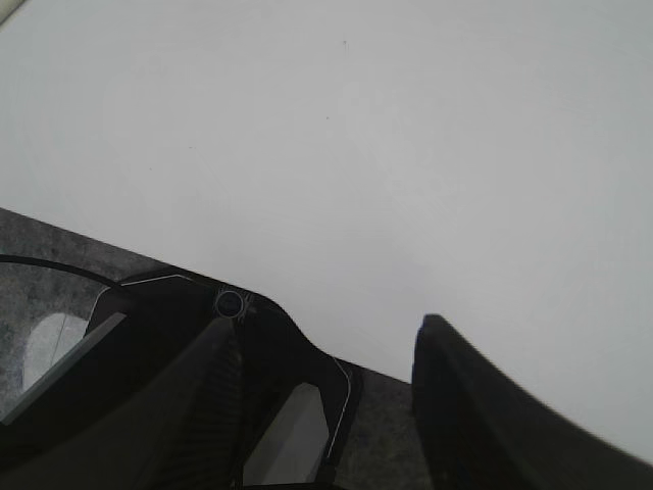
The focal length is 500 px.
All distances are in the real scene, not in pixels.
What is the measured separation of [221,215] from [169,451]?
0.298 m

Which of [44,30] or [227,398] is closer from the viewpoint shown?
[227,398]

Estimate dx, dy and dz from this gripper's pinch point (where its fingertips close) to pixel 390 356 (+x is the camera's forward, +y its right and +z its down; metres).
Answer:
(0.220, 0.043, 0.064)

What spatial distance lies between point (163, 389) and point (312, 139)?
0.290 metres

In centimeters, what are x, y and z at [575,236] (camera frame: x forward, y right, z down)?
(33.7, 16.5, 0.7)

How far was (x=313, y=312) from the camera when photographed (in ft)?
1.145

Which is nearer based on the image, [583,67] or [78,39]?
[583,67]

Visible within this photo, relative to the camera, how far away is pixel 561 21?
0.350m

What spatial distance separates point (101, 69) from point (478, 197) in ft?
0.958

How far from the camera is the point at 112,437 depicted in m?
0.072

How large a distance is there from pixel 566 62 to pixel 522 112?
45 mm

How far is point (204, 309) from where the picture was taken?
3.144 ft

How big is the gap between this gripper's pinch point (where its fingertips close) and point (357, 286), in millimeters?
228

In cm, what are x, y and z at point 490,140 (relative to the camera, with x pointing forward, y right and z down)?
(34.8, 11.2, -5.9)

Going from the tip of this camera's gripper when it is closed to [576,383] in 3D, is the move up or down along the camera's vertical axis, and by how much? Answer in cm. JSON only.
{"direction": "down", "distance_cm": 7.7}

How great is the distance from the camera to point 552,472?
0.202 feet

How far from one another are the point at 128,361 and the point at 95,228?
44.7cm

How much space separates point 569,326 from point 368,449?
2.749ft

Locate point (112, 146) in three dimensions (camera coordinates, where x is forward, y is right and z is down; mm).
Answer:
(373, -160, -58)

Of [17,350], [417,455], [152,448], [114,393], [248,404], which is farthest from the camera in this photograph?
[17,350]

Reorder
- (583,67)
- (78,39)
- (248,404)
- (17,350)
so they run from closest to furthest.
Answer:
(583,67), (78,39), (248,404), (17,350)

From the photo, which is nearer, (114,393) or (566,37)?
(566,37)

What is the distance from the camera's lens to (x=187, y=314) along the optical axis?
975mm

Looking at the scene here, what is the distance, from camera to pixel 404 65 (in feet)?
1.175

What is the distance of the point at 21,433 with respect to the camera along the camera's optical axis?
1.795ft

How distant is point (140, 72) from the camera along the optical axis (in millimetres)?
376

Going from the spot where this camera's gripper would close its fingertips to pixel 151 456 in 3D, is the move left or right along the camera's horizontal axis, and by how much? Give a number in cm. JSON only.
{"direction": "left", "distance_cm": 2.2}
